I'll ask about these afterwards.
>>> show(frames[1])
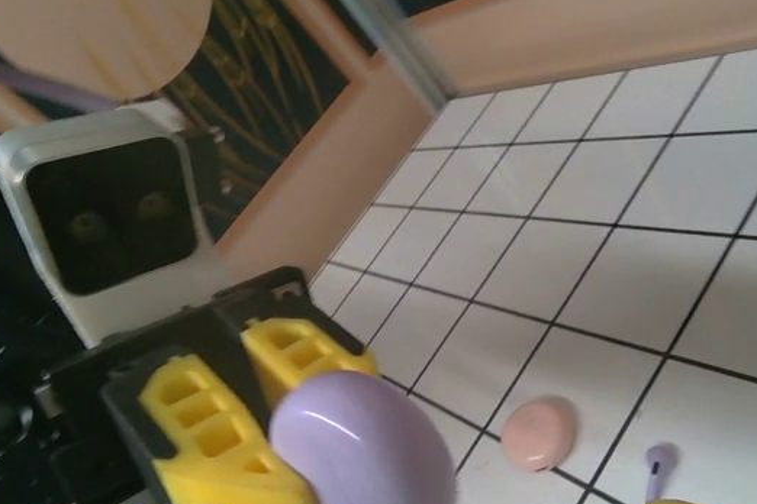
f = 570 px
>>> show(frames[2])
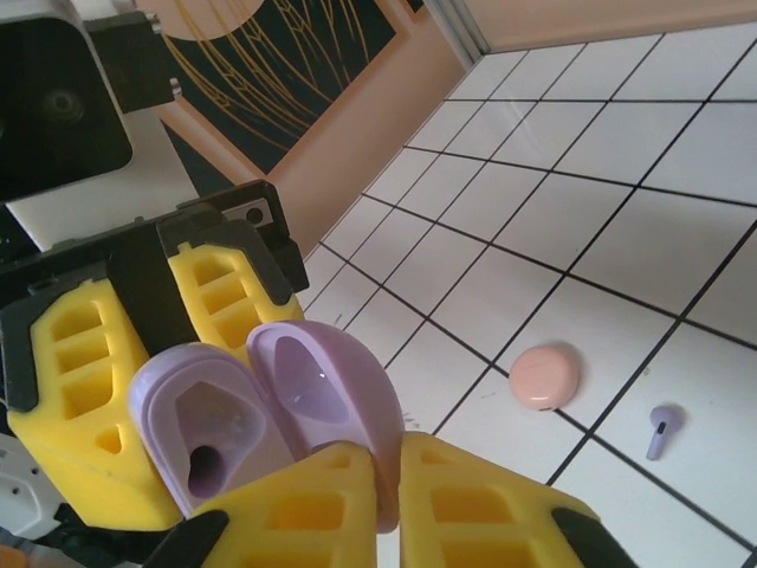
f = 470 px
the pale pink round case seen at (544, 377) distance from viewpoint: 0.335 m
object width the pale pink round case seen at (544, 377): 0.050 m
